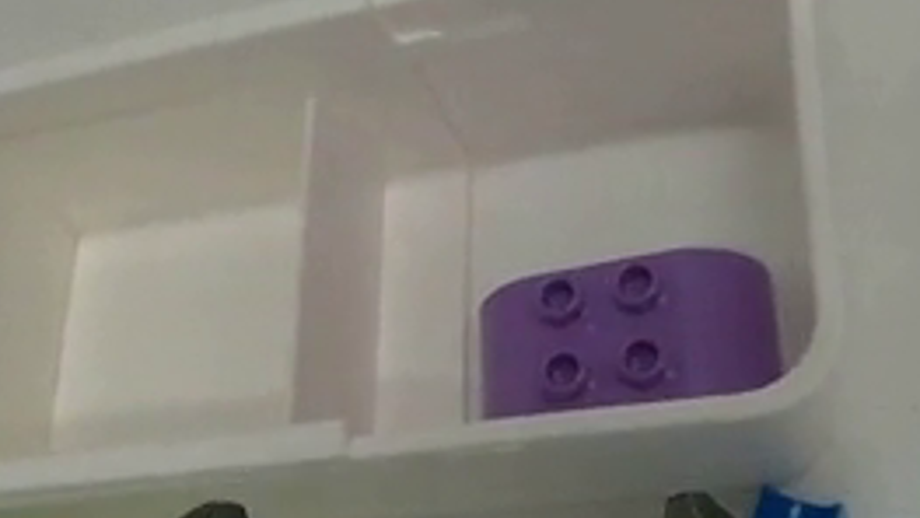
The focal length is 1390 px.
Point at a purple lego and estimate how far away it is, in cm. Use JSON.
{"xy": [662, 323], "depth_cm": 27.3}
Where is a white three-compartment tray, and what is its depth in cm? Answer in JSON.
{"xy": [204, 253], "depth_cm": 34.4}
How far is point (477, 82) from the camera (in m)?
0.299
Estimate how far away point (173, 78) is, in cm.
30.1
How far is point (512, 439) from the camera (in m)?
0.237
